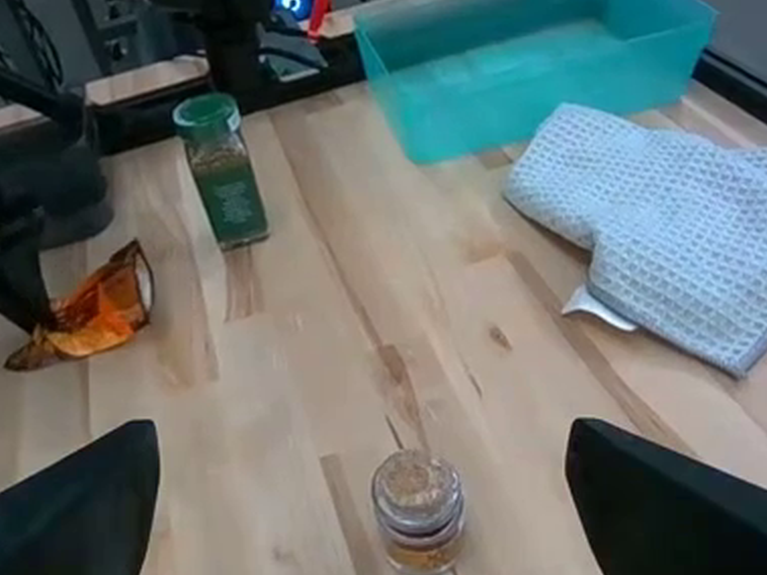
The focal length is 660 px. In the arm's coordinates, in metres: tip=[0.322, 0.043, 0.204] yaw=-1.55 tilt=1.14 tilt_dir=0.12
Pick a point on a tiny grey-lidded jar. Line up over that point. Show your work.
Tiny grey-lidded jar: at (415, 488)
Where the gripper would land: below the image
Offset right in the image ≈ -0.001 m
Offset up in the image ≈ 0.089 m
Image right, in the arm's axes = (cos(yaw), sin(yaw)) = (cos(-1.55), sin(-1.55)) = (0.021, -1.000)
Image up, in the arm's axes = (-sin(yaw), cos(yaw)) = (1.000, 0.021)
Move = offset right × image right + offset up × image up = -0.001 × (0.021, -1.000) + 0.089 × (1.000, 0.021) = (0.089, 0.003) m
Target = tip + move = (0.322, 0.043) + (0.089, 0.003) = (0.411, 0.046) m
Distance to move = √(0.089² + 0.003²) = 0.089 m
Already lined up (within 0.02 m)? 0.089 ≥ 0.02, so no
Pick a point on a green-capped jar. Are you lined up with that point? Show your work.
Green-capped jar: at (205, 116)
Where the gripper would land: below the image
Offset right in the image ≈ -0.112 m
Offset up in the image ≈ 0.357 m
Image right, in the arm's axes = (cos(yaw), sin(yaw)) = (cos(-1.55), sin(-1.55)) = (0.021, -1.000)
Image up, in the arm's axes = (-sin(yaw), cos(yaw)) = (1.000, 0.021)
Move = offset right × image right + offset up × image up = -0.112 × (0.021, -1.000) + 0.357 × (1.000, 0.021) = (0.355, 0.119) m
Target = tip + move = (0.322, 0.043) + (0.355, 0.119) = (0.677, 0.162) m
Distance to move = √(0.355² + 0.119²) = 0.374 m
Lined up (within 0.02 m)? 0.374 ≥ 0.02, so no
